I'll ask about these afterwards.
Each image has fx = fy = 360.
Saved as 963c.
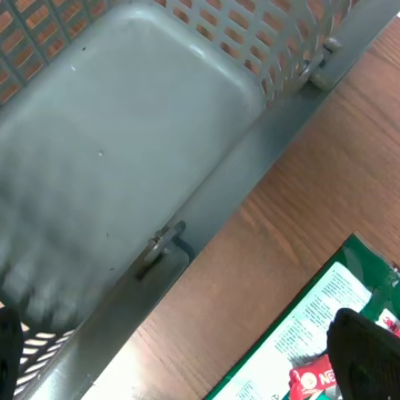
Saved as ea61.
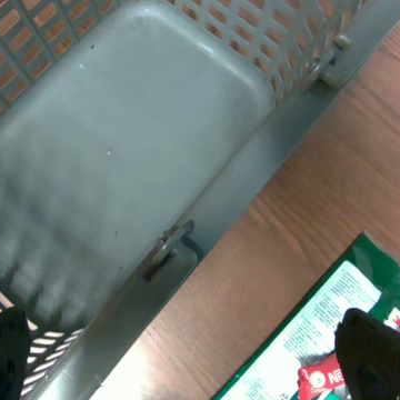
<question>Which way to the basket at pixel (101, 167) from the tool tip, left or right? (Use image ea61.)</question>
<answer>Left.</answer>
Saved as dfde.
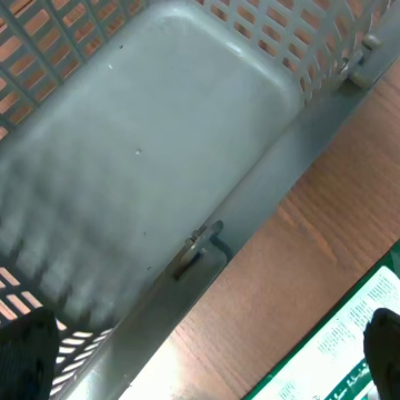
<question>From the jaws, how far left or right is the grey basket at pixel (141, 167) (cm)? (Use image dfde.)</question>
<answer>Left by 7.7 cm.</answer>
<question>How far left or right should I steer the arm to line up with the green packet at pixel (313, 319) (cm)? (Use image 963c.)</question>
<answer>Right by 15.1 cm.</answer>
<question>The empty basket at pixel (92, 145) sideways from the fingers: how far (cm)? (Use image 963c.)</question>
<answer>Left by 9.3 cm.</answer>
